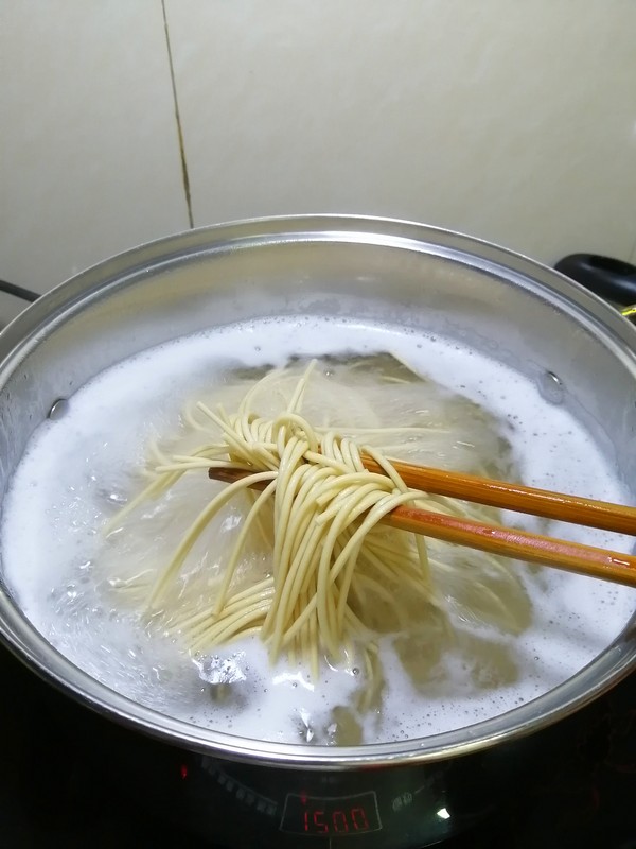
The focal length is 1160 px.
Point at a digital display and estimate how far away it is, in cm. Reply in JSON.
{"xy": [331, 815], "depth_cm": 49.7}
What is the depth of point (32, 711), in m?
0.589
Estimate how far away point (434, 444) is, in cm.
66.7
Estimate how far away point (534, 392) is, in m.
0.713
